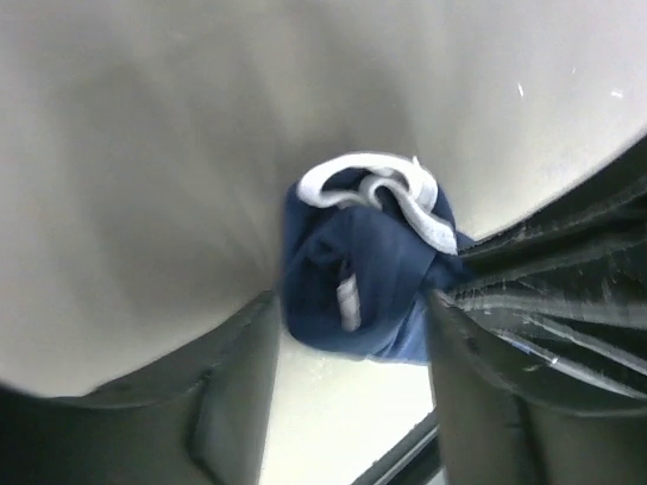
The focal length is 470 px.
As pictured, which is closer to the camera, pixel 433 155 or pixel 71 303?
pixel 71 303

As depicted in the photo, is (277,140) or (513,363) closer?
(513,363)

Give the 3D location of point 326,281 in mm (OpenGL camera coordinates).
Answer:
(1, -12, -149)

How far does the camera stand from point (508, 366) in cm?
8.4

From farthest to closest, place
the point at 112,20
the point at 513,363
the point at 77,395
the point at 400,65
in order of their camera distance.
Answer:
the point at 400,65, the point at 77,395, the point at 112,20, the point at 513,363

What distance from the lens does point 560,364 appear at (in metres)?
0.14

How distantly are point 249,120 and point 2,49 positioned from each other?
0.06 m

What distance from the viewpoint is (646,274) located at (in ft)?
0.29

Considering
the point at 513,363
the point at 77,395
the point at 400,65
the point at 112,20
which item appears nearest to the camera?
the point at 513,363

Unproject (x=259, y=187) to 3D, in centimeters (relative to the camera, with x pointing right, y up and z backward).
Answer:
(-1.9, 1.7, -14.4)

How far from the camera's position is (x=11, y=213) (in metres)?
0.11

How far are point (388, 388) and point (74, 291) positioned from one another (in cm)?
13.0

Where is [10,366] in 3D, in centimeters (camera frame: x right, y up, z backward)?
(-8.0, -3.2, -12.2)

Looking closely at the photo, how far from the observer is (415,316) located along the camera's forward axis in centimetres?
15.1

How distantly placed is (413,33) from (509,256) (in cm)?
8.2

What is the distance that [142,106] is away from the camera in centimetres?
12.1

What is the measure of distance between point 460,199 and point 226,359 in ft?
0.43

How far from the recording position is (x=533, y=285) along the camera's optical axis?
11.9 centimetres

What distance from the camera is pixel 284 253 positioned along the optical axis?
152mm

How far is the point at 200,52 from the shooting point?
124 millimetres

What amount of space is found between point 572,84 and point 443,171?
8.6cm

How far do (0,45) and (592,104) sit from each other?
23.5 cm

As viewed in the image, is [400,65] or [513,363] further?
[400,65]
